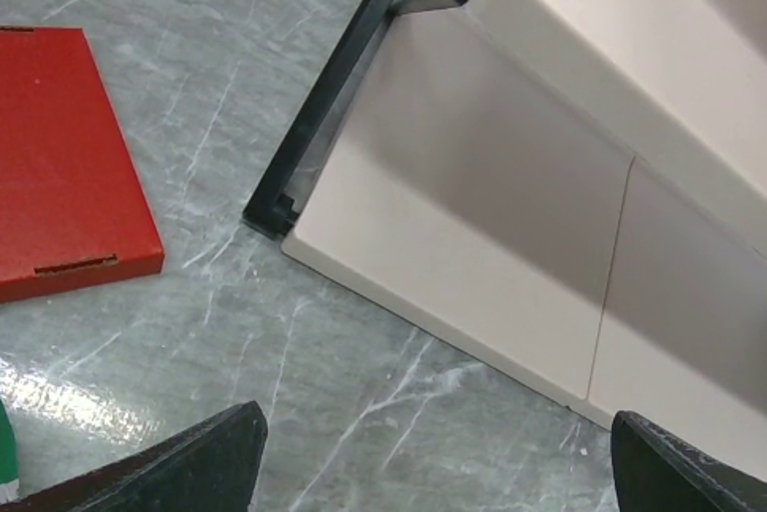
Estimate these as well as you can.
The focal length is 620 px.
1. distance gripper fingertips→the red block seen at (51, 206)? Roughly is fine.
About 25 centimetres.
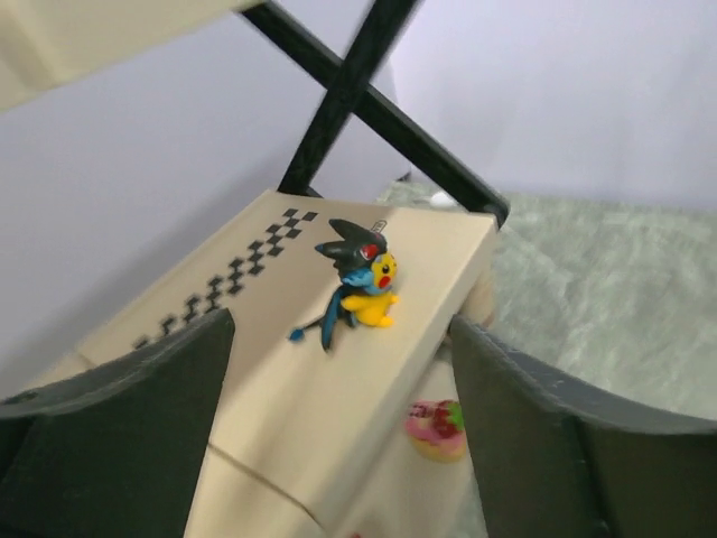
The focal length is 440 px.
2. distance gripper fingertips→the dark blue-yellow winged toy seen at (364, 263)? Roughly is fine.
About 9 centimetres.
